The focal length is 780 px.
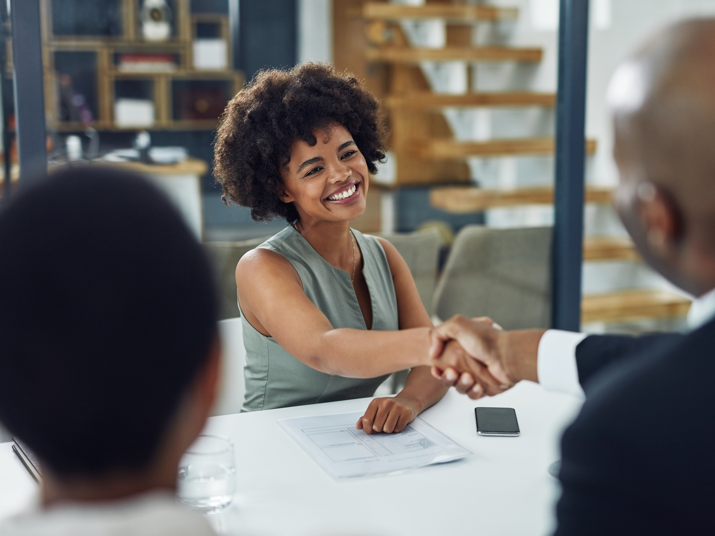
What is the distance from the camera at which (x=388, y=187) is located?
3223 mm

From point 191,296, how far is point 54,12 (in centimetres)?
237

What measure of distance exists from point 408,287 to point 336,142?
1.46 ft

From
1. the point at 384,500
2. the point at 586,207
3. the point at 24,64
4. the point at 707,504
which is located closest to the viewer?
the point at 707,504

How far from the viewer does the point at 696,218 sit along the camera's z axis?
0.75 m

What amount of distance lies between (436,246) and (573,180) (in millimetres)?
674

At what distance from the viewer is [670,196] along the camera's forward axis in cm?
76

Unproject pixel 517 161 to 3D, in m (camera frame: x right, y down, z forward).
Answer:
(0.71, -0.47, 3.43)

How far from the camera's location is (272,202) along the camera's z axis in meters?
2.06

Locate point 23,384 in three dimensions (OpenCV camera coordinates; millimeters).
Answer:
(-254, 89, 598)

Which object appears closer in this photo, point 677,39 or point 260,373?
point 677,39

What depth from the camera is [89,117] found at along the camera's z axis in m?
2.80

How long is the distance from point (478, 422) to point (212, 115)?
1.81 metres

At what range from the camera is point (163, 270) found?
61cm

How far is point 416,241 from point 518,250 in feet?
1.68

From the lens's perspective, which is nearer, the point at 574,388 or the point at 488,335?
the point at 574,388

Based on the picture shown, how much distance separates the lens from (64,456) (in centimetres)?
61

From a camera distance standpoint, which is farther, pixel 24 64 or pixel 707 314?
pixel 24 64

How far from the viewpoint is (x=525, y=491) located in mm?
1297

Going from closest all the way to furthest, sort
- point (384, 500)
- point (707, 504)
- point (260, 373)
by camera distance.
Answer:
point (707, 504)
point (384, 500)
point (260, 373)

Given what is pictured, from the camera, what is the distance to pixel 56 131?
105 inches

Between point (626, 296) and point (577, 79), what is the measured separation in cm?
114

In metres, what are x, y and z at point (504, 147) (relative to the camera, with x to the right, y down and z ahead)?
(0.66, -0.54, 3.46)
